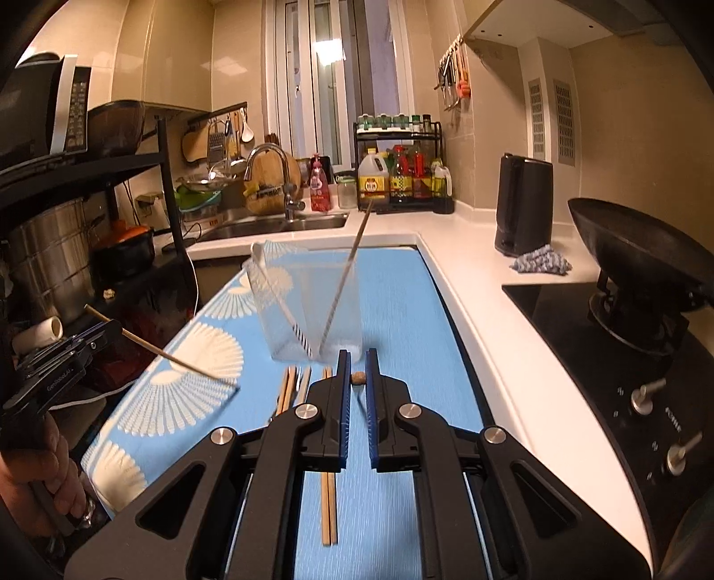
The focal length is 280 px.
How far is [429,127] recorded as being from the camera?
1.064 m

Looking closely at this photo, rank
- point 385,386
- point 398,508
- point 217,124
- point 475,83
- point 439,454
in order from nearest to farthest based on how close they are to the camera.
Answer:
point 439,454 < point 385,386 < point 398,508 < point 475,83 < point 217,124

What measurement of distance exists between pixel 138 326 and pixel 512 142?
1.393 metres

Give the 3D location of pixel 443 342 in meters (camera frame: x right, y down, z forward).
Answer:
(0.136, 0.079, 0.409)

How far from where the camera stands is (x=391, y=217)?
101.5 cm

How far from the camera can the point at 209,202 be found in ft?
3.839

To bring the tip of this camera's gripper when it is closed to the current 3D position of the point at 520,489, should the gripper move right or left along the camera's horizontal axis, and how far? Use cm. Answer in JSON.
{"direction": "right", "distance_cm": 4.0}

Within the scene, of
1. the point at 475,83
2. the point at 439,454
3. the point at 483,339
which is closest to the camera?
the point at 439,454

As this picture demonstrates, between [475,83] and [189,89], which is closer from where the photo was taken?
[475,83]

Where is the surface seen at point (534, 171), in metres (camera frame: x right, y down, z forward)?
(0.399, -0.273, 0.477)

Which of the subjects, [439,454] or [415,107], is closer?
[439,454]

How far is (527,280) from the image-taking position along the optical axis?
469 mm

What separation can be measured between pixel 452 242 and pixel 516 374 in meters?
0.505

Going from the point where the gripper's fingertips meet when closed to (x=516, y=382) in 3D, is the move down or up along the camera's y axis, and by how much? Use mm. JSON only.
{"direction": "down", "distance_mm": 60}

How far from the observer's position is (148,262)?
0.720 m

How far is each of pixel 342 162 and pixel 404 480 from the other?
1.414m

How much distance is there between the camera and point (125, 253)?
61.1 centimetres

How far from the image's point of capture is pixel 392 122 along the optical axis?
103.7cm

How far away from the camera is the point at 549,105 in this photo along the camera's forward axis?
0.542 m

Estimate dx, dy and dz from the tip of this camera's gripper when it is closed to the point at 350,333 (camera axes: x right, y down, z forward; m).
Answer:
(-0.009, 0.020, 0.241)

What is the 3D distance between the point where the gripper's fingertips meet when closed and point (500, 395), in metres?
0.197

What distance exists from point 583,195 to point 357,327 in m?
0.892

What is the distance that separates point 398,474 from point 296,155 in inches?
58.74

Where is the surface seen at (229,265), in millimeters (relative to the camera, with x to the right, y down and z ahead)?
(-446, -94, 885)

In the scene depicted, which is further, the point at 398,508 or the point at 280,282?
the point at 280,282

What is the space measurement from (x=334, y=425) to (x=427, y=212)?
1139mm

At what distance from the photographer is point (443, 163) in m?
1.121
